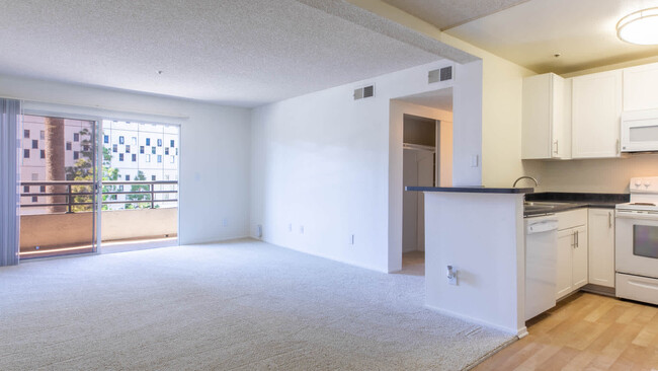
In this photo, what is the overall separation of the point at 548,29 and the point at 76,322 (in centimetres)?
448

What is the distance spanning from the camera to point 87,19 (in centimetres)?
304

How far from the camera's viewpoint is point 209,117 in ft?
21.6

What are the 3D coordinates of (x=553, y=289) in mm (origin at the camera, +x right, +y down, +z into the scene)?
(1861, 861, 3043)

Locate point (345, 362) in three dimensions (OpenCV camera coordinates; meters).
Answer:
(0.10, 1.07, 2.23)

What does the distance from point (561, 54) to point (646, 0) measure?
1169mm

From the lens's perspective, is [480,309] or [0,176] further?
[0,176]

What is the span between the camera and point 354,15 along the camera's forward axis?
254 cm

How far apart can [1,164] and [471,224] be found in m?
5.64

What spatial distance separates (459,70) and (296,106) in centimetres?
290

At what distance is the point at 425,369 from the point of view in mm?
2135

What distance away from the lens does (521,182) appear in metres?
4.12

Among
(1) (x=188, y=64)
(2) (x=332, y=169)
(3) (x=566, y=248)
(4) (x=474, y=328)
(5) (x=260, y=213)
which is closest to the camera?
(4) (x=474, y=328)

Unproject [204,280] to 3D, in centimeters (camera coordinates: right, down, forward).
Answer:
(-138, 105, 408)

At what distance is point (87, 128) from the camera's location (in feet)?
18.1

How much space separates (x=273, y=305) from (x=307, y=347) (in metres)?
0.90

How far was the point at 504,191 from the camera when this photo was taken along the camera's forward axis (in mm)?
2539

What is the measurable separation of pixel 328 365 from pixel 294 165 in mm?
4090

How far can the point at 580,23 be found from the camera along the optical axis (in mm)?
2939

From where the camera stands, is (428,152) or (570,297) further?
(428,152)

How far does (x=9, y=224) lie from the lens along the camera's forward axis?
15.6 ft

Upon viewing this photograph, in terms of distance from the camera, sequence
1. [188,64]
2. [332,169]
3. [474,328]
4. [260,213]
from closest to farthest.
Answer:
[474,328] < [188,64] < [332,169] < [260,213]

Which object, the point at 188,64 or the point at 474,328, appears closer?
the point at 474,328
